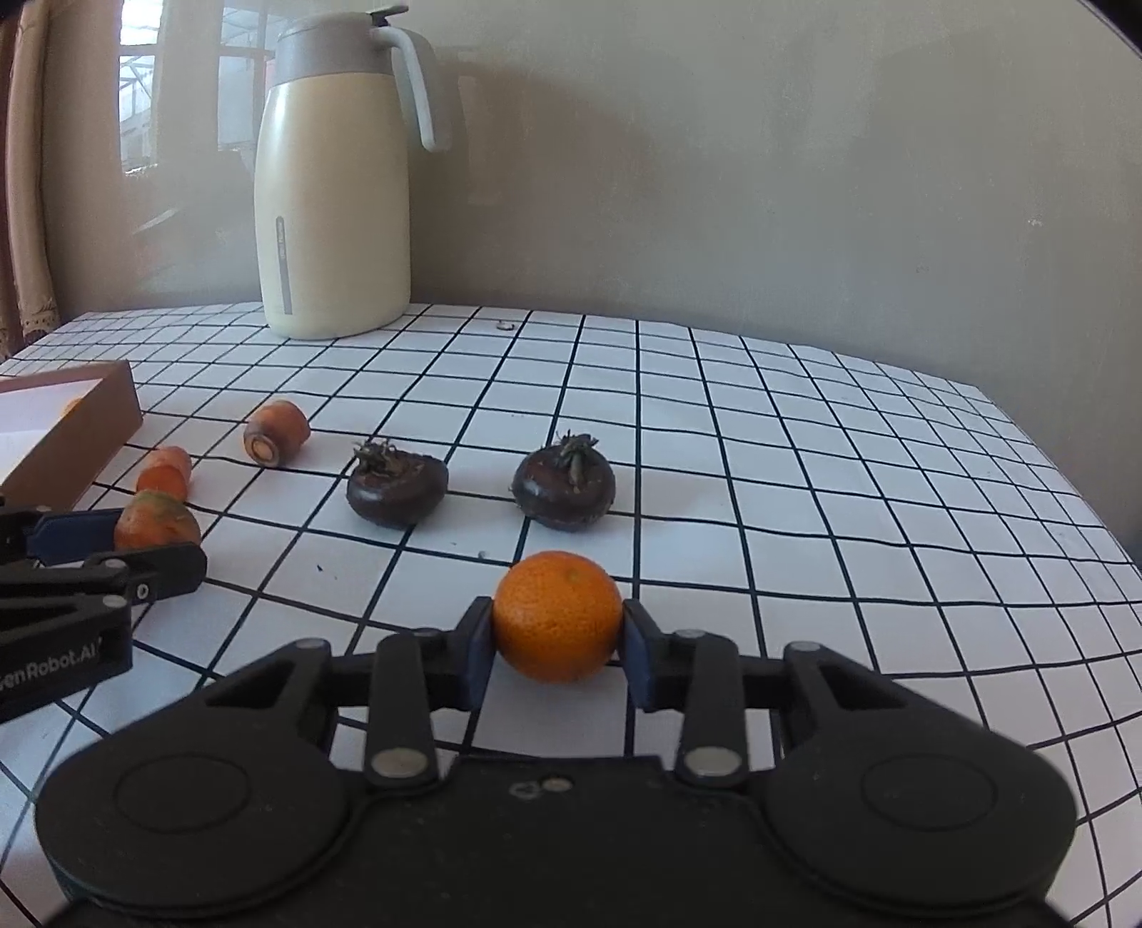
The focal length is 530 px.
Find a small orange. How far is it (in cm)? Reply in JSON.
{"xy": [557, 607], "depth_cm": 12.5}
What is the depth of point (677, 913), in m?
0.04
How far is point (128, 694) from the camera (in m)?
0.13
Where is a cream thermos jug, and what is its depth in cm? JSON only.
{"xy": [330, 172], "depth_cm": 31.4}
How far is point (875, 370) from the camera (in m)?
0.42
